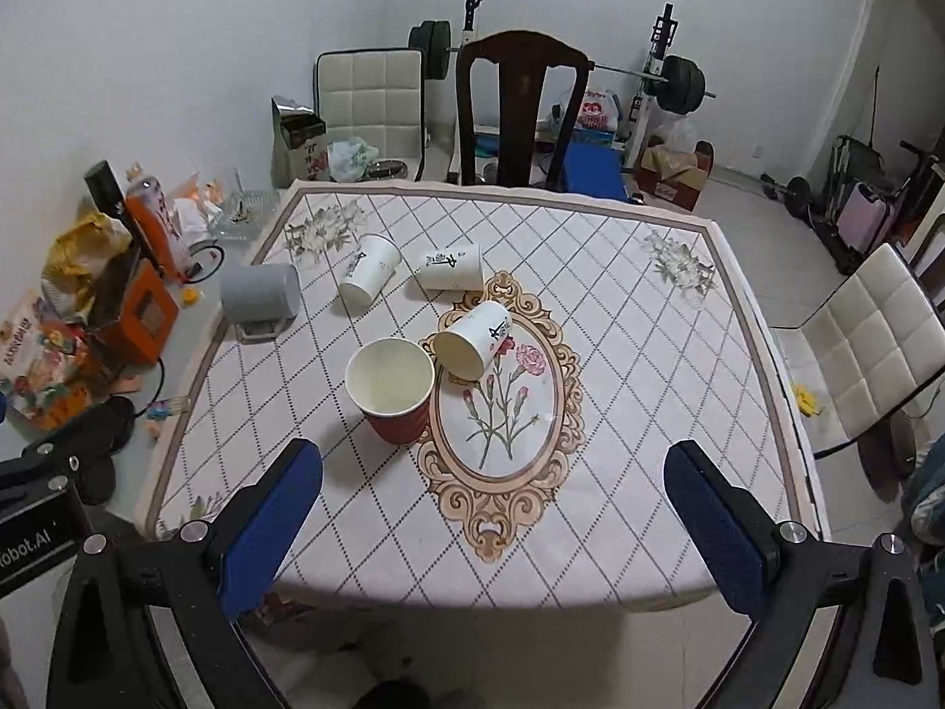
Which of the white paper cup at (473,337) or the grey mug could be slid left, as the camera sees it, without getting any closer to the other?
the grey mug

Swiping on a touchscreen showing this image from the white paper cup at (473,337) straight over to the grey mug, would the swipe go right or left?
left

